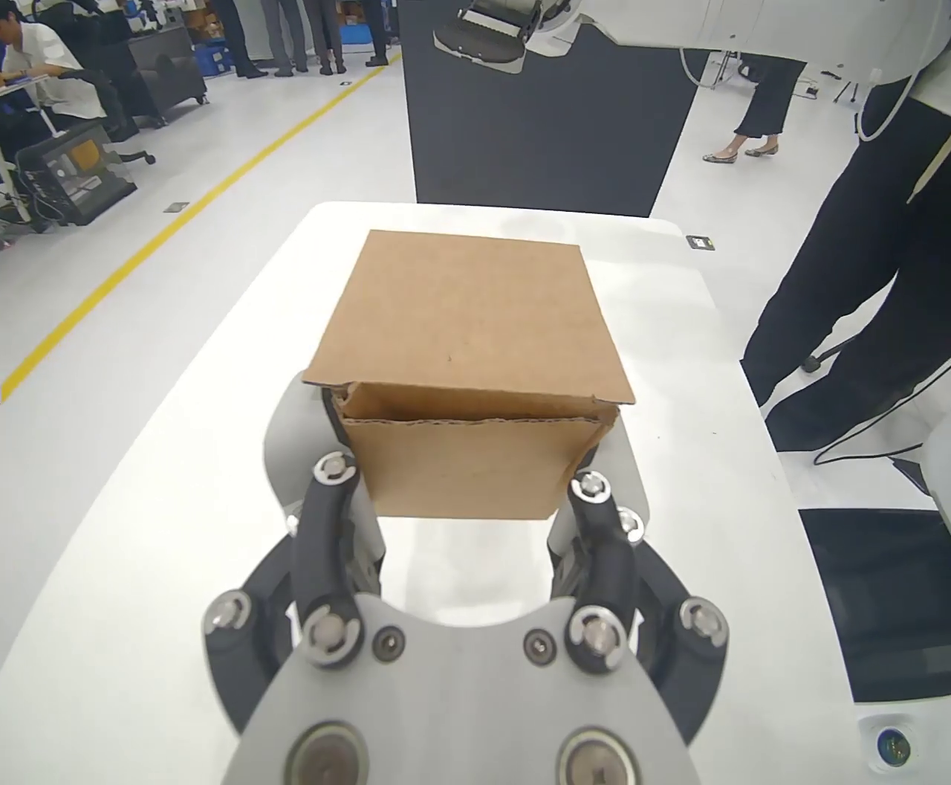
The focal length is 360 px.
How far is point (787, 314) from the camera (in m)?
0.807
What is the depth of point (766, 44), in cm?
30.2
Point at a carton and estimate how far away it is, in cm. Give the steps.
Pixel: (469, 327)
Edges: (306, 370), (629, 383)
Apparent size = √((629 − 306)² + (383 − 370)²) = 323 px
Real size ≈ 8.2 cm
Distance from the camera = focal length × real size ÷ apparent size = 360 × 8.2 ÷ 323 = 9.1 cm
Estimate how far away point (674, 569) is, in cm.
25.1
